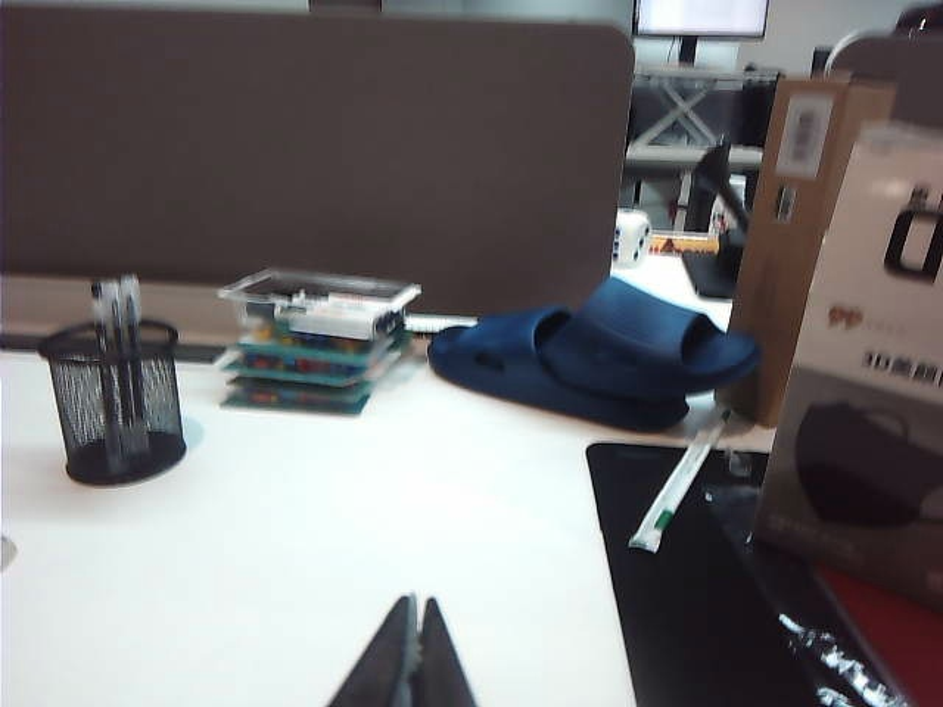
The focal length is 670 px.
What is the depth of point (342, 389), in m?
0.62
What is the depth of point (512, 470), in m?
0.53
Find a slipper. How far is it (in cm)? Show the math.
Location: (634, 345)
Edge pixels: (569, 321), (723, 384)
Apparent size = sqrt((723 - 569)**2 + (384 - 321)**2) = 166 px
Physical size ~ 14.0 cm
Depth = focal length * physical size / apparent size = 670 * 14.0 / 166 = 56.5 cm
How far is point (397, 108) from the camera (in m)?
0.72
